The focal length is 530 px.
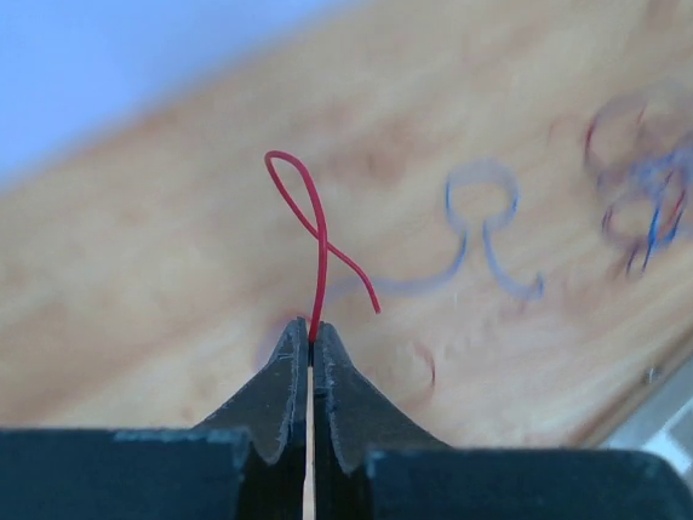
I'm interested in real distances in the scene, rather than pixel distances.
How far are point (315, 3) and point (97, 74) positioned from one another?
0.204m

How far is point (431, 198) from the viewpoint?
18.43 inches

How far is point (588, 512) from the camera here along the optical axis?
0.105 feet

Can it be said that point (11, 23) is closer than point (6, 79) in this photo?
Yes

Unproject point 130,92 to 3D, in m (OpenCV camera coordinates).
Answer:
(-0.190, -0.147, 0.450)

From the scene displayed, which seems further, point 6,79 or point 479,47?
point 479,47

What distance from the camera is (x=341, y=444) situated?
68 millimetres

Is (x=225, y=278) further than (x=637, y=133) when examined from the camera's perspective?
No

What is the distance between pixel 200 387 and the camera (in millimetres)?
435

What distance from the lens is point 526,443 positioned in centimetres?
43.3

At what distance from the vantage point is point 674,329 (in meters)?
0.453

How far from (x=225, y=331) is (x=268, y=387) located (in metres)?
0.363

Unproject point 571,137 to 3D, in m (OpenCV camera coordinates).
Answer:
(0.200, -0.109, 0.481)

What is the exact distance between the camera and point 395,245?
0.460 meters

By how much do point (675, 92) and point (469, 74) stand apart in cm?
18.6

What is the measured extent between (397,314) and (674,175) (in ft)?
0.900

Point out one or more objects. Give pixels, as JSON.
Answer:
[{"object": "thin red wire", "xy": [322, 236]}]

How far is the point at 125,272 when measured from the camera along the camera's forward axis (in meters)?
0.450
